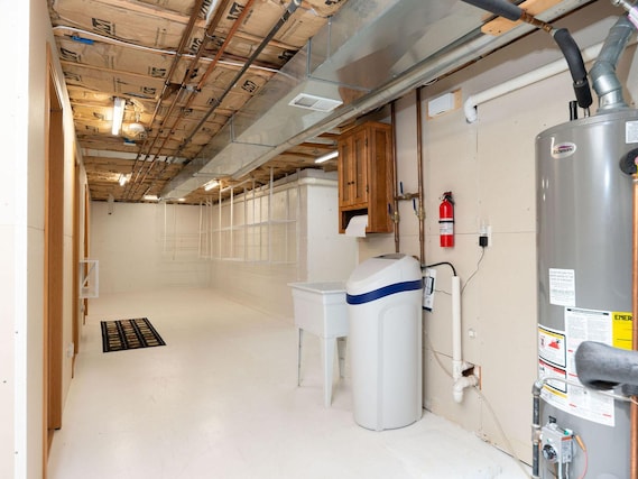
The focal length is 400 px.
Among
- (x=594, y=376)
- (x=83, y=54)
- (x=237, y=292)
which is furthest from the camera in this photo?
(x=237, y=292)

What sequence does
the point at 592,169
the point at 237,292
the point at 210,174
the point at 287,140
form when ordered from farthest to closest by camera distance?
the point at 237,292, the point at 210,174, the point at 287,140, the point at 592,169

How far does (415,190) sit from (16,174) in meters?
2.42

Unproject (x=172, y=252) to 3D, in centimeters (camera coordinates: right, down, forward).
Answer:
(-407, 37, 1097)

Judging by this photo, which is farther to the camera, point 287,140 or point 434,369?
point 287,140

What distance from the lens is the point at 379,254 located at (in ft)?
11.2

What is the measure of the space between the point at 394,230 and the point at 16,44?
99.4 inches

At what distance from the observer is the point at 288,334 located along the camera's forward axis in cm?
546

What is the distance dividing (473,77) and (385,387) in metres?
2.09

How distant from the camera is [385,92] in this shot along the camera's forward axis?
250cm

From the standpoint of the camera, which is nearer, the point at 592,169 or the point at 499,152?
the point at 592,169

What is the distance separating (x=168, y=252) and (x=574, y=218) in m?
10.8

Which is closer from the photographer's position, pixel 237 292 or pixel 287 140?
pixel 287 140

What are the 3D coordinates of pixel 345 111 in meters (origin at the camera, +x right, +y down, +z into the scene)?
(0.19, -0.92, 2.87)

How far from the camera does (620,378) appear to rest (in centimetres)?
88

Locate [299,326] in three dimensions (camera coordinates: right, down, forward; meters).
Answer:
(-0.16, 0.75, 3.41)

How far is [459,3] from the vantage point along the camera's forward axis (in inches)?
64.8

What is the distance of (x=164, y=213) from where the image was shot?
1088 centimetres

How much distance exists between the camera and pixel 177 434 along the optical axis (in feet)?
8.43

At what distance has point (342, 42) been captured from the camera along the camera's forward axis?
1.99m

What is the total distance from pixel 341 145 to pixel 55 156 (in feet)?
7.08

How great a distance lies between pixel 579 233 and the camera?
1.35 metres

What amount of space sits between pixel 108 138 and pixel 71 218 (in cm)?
186
